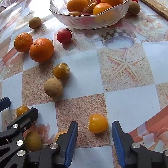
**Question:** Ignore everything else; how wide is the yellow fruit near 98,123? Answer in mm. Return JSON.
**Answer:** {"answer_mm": 21}

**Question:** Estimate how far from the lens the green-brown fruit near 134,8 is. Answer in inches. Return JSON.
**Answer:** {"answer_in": 5.1}

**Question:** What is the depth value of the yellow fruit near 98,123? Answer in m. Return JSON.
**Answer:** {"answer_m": 0.115}

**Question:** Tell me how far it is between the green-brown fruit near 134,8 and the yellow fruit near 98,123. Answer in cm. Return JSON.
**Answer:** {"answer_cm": 18.1}

